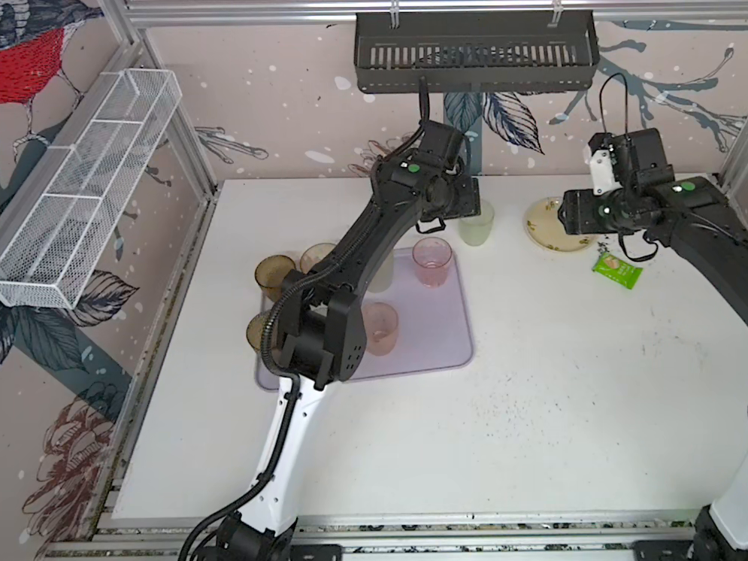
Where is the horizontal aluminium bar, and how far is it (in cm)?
(664, 4), 92.9 cm
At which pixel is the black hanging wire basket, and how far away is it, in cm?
(395, 52), 95.2 cm
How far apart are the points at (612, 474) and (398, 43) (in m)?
0.789
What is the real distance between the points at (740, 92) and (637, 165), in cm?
59.2
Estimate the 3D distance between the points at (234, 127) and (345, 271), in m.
0.675
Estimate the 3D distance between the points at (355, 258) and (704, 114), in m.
0.870
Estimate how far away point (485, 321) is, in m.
1.003
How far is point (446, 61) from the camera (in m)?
1.064
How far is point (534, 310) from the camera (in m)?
1.012
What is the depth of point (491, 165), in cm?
124.8
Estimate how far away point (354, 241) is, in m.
0.661
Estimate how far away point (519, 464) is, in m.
0.847
